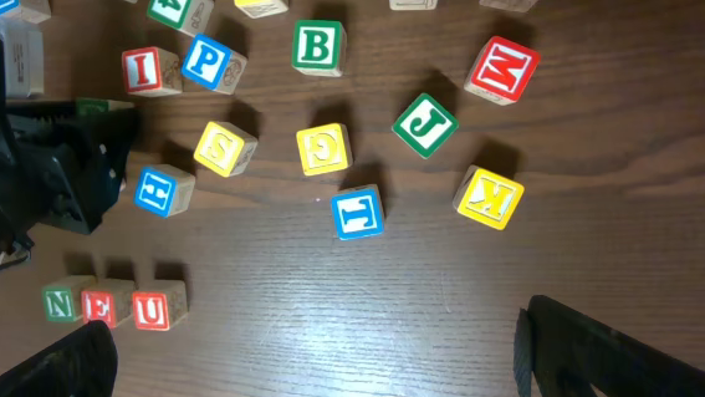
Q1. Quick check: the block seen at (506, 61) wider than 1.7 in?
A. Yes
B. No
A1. B

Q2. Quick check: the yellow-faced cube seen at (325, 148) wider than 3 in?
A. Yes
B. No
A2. B

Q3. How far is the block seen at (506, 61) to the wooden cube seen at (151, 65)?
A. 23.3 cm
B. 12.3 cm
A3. A

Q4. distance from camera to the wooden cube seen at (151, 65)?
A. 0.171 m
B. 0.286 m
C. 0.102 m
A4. B

